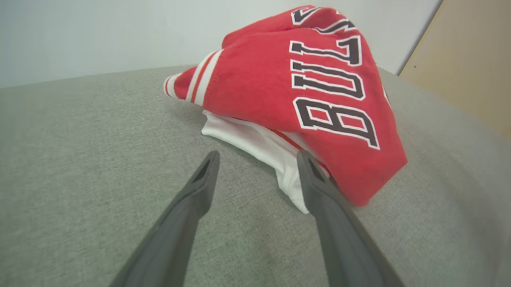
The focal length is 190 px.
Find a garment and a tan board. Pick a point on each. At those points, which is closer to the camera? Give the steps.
Garment: pixel (295, 91), depth: about 14.2 cm
Tan board: pixel (466, 59), depth: about 82.3 cm
Compare the depths: 14.2 < 82.3
Closer: garment
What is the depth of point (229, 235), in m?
0.132
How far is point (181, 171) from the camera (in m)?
0.158
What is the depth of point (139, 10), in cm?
37.3
